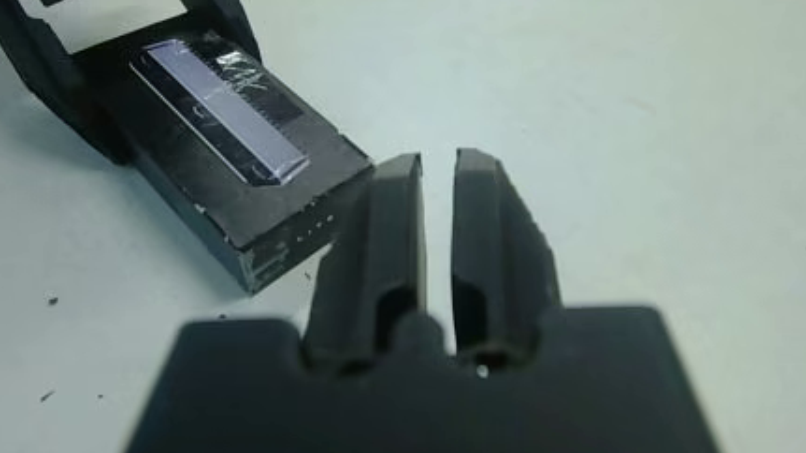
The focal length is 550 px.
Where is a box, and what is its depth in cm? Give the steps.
Position in the image: (253, 169)
Edge pixels: (157, 189), (278, 80)
Apparent size = √((278 − 157)² + (189 − 80)²) = 163 px
Physical size ≈ 5.6 cm
Distance from the camera = focal length × physical size ÷ apparent size = 550 × 5.6 ÷ 163 = 18.9 cm
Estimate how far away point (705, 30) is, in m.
0.289
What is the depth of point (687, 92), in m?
0.255
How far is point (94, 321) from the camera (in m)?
0.161
